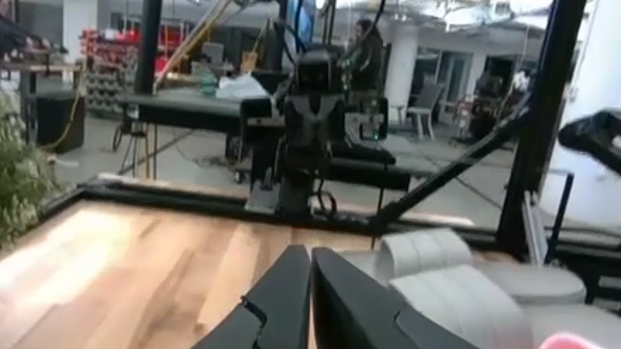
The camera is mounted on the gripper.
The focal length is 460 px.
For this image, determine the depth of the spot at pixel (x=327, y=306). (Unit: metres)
0.085 metres
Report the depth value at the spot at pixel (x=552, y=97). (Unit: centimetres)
71.6 centimetres
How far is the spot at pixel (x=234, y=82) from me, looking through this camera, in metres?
1.103 metres
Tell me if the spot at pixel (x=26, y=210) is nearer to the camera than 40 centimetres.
yes
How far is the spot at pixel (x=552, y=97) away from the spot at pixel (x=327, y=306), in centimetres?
73.8 centimetres
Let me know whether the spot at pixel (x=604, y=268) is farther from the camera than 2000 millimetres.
no
